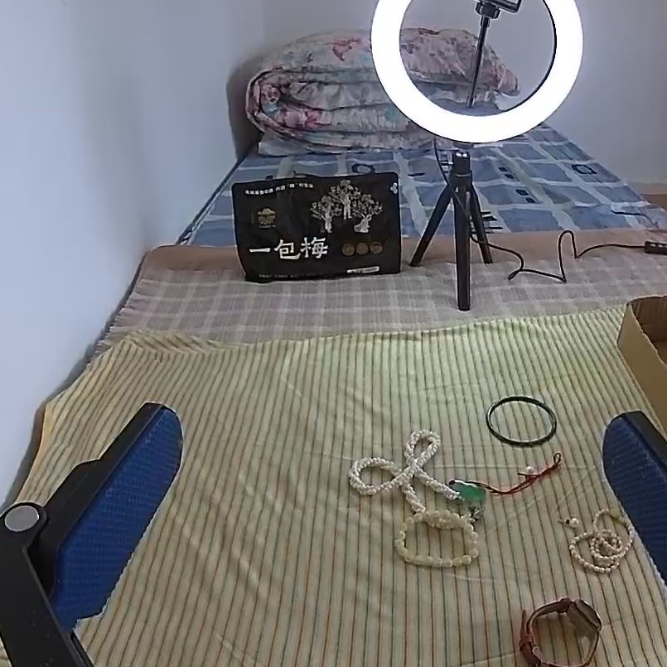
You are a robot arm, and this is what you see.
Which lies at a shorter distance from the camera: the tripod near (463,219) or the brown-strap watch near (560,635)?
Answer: brown-strap watch
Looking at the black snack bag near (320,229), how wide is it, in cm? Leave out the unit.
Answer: 14.6
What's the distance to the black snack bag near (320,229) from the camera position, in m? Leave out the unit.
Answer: 0.708
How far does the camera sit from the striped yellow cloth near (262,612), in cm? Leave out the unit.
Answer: 29.9
